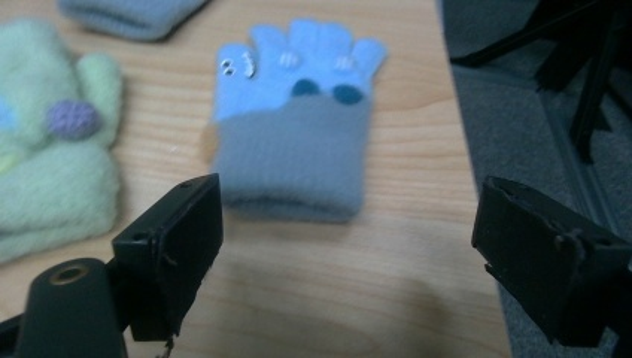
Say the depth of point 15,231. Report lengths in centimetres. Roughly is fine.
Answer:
Estimated at 10 centimetres.
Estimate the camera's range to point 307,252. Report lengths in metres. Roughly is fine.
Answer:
I'd say 0.12 metres.
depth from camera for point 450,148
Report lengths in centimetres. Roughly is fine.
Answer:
Roughly 15 centimetres from the viewpoint.
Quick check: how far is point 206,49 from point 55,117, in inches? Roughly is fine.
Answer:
Around 3 inches.
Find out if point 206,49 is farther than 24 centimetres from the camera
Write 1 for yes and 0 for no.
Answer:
0
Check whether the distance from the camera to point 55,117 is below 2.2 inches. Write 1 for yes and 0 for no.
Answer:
0
